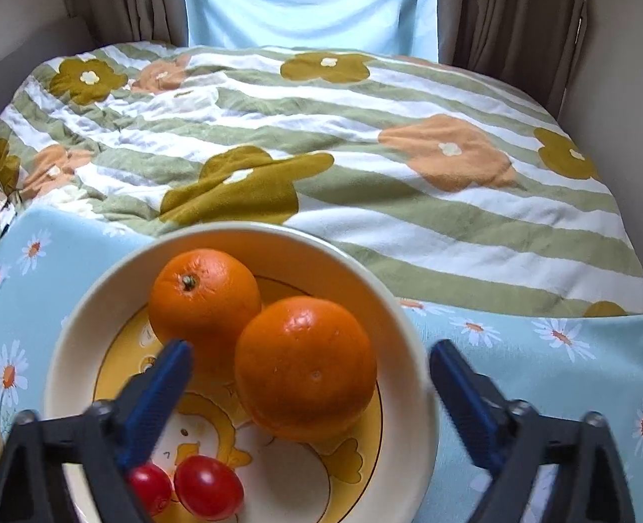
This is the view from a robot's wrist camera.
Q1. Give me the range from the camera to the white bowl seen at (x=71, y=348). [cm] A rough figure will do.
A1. 13 cm

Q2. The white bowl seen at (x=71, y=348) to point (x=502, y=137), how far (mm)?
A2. 817 mm

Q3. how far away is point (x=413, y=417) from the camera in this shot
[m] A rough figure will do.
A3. 0.12 m

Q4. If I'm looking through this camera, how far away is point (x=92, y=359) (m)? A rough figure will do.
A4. 0.14 m

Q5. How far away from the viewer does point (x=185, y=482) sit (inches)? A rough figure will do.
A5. 4 in

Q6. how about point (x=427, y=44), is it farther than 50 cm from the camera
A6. Yes

